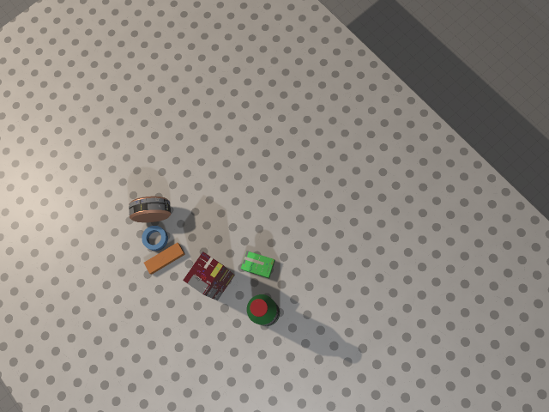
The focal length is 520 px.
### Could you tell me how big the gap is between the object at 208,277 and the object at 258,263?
17 mm

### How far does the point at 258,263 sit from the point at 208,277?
155 mm

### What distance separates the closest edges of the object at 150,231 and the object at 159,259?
9 mm

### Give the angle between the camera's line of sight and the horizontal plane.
75 deg

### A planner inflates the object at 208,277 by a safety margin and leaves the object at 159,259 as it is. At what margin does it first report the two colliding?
66 mm

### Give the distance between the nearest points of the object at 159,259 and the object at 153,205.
56 mm

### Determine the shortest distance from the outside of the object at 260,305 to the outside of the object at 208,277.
71 mm

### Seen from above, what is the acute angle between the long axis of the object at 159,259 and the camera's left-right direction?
31 deg

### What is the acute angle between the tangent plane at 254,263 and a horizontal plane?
0 deg

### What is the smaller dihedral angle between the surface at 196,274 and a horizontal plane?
0 deg

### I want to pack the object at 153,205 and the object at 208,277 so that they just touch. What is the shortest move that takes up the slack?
135 mm

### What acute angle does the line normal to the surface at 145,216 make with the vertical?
88 deg

